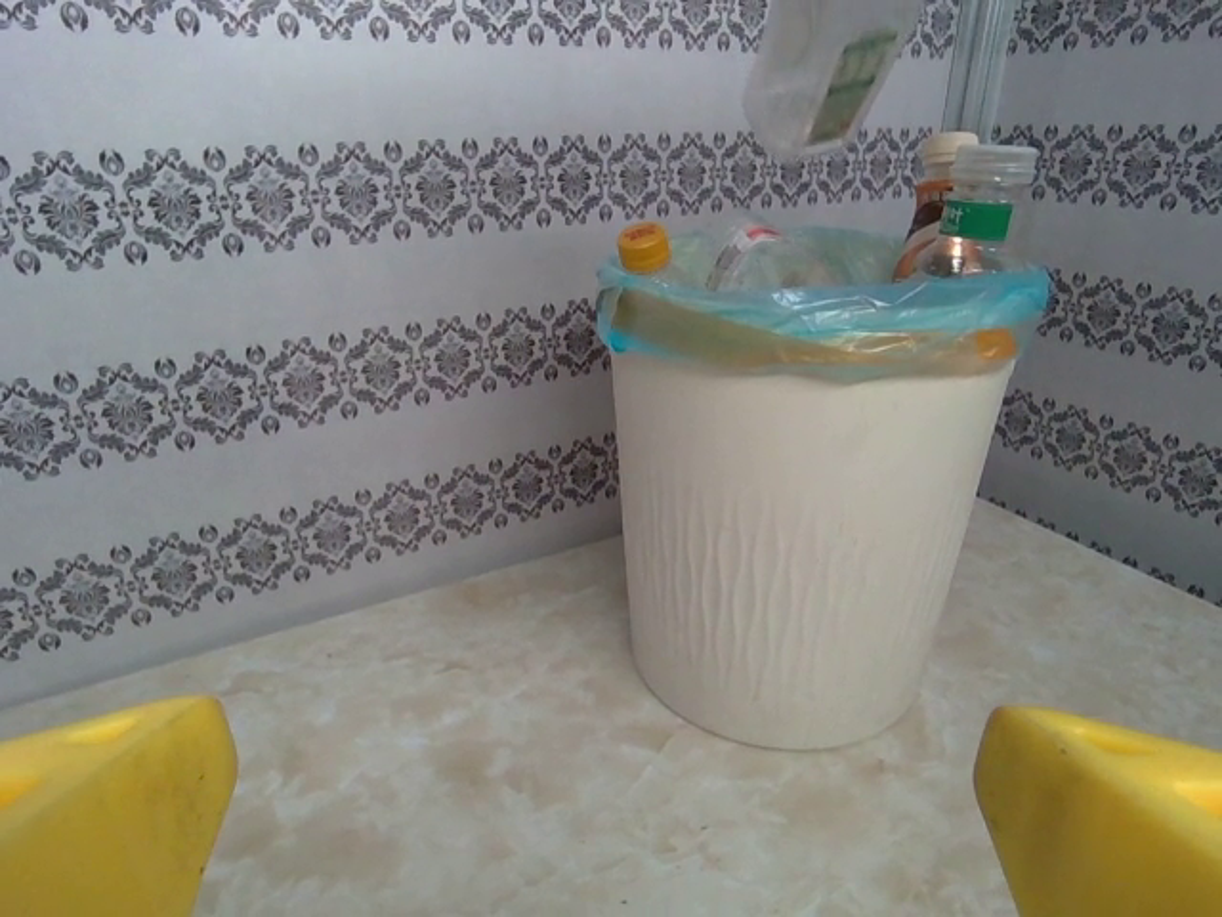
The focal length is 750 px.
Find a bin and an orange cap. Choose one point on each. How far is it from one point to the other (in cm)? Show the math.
Bin: at (802, 556), depth ≈ 42.4 cm
Orange cap: at (648, 245), depth ≈ 44.5 cm
Difference across the image ≈ 20.1 cm
Depth difference = 44.5 − 42.4 = 2.1 cm
Straight-line distance = √(difference across the image² + depth difference²) = √(20.1² + 2.1²) = 20.2 cm
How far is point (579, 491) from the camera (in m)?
0.739
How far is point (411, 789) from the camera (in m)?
0.472
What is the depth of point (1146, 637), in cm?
59.5
